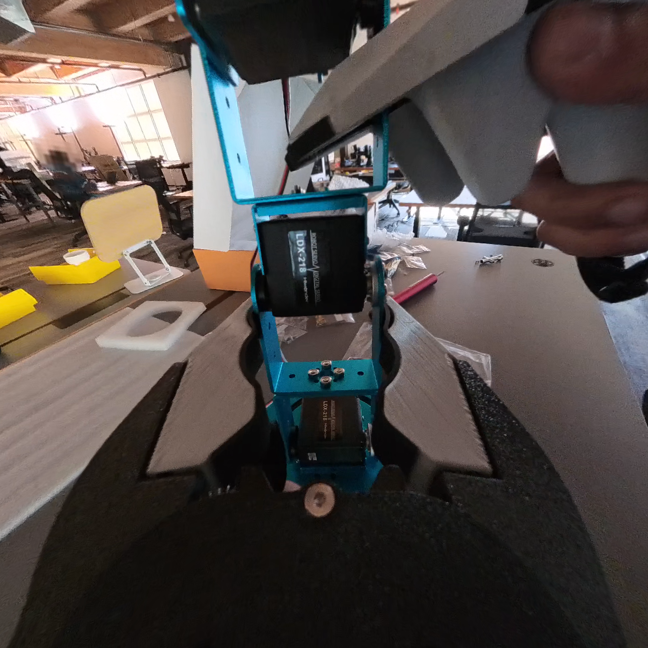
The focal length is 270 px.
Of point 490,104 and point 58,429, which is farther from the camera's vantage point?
point 58,429

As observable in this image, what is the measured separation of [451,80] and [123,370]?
0.451 meters

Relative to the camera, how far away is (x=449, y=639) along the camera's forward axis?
1.46 inches

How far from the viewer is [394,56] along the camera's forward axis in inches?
2.72

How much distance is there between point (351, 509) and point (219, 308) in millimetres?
489

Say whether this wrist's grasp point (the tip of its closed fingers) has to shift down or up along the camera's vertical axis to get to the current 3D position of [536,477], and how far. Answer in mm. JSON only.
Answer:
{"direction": "down", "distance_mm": 48}

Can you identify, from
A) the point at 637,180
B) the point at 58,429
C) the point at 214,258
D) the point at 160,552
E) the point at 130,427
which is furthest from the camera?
the point at 214,258

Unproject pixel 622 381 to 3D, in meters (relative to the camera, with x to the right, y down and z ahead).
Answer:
(0.328, 0.063, 0.299)

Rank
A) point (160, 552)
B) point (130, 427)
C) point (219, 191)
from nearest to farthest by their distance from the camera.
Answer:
point (160, 552) → point (130, 427) → point (219, 191)

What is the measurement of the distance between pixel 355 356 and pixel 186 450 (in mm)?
307

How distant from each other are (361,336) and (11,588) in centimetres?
38.6

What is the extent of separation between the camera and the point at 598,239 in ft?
0.377

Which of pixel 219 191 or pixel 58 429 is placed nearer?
pixel 58 429

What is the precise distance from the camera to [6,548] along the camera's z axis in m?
0.219

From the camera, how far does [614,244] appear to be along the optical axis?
4.43 inches

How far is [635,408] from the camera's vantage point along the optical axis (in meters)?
0.272

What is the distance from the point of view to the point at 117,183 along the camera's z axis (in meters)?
4.992

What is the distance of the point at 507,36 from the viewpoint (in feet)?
0.236

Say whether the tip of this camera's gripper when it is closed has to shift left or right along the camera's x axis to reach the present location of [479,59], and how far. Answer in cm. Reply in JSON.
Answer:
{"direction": "right", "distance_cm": 4.2}

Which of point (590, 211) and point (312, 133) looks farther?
point (590, 211)

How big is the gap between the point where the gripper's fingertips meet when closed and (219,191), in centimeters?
36.7

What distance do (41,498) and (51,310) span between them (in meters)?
1.239

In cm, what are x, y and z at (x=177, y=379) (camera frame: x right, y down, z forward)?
(-4.5, 1.7, 8.3)

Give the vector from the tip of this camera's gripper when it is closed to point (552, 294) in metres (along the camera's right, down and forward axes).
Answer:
(0.371, -0.033, 0.289)

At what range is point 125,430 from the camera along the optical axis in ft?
0.224

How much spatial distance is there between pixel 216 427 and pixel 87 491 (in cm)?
2.6

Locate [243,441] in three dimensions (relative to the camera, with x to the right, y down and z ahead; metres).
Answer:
(-0.020, 0.029, 0.067)
